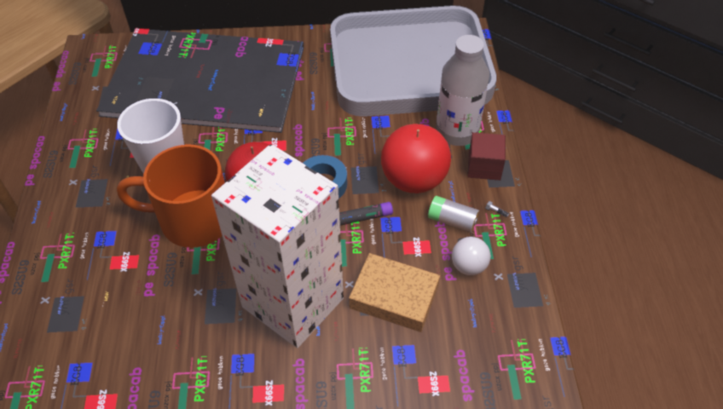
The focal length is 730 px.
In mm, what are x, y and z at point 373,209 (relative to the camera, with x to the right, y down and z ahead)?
(13, 5, 800)

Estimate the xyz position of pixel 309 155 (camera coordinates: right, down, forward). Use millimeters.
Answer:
(-63, -59, 867)

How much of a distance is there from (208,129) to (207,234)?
0.173 metres

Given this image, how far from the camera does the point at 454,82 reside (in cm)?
80.1

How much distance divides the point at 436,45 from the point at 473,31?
0.056m

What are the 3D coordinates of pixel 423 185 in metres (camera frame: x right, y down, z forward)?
(0.068, -0.021, 0.792)

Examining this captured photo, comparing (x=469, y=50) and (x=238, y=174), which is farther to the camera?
(x=469, y=50)

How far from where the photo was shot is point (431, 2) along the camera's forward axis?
134.4 cm

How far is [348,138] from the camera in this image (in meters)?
0.883

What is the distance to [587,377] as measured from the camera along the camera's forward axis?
1567mm

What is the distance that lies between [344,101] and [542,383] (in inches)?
16.19

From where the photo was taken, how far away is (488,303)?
74.3 cm

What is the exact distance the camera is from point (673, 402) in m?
1.533

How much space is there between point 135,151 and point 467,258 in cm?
36.7

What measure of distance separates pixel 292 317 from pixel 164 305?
0.161 meters

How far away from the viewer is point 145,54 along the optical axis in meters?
0.963

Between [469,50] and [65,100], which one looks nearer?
[469,50]

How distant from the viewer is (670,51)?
1.741 meters

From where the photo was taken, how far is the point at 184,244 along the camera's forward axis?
0.783m

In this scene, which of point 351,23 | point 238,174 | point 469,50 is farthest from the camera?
point 351,23

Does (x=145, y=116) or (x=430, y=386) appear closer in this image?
(x=430, y=386)

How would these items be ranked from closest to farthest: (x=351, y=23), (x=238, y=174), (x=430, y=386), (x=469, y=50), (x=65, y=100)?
(x=238, y=174) < (x=430, y=386) < (x=469, y=50) < (x=65, y=100) < (x=351, y=23)

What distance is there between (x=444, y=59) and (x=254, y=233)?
1.568 feet
